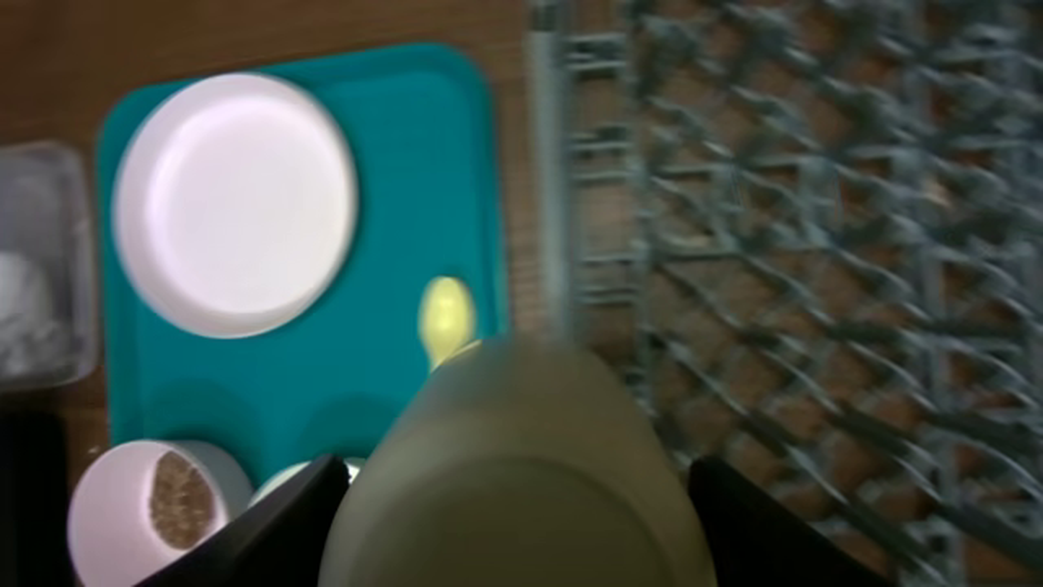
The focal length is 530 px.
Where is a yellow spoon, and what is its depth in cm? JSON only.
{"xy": [447, 304], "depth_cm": 35.1}
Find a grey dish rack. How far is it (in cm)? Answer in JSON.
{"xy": [791, 145], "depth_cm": 32.2}
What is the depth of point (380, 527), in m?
0.070
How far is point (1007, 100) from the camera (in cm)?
30.5
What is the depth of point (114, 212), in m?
0.392
